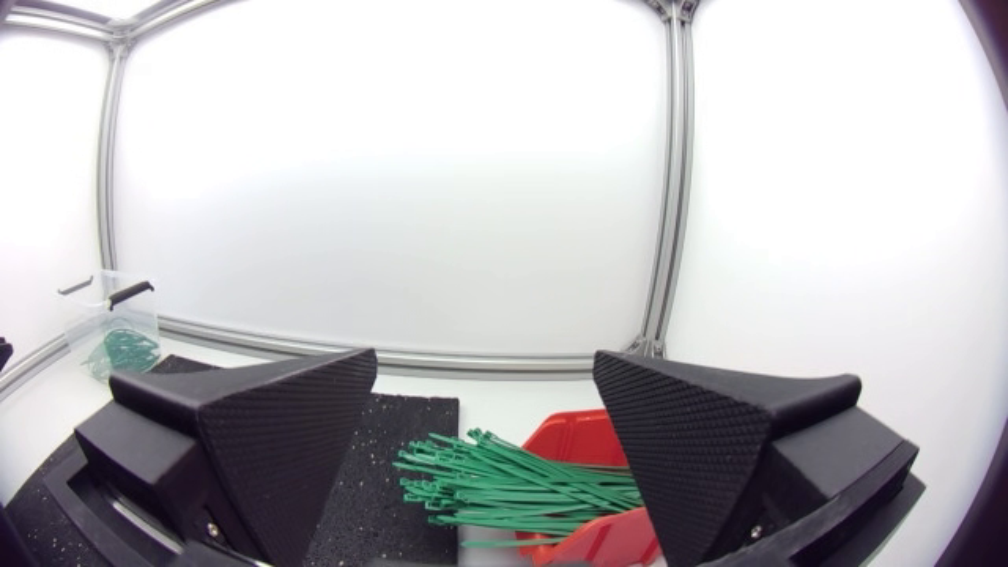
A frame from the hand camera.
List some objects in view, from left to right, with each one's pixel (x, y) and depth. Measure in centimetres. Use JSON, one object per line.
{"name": "black speckled mat", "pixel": [366, 517], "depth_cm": 29.1}
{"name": "red plastic bin", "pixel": [624, 539], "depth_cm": 22.0}

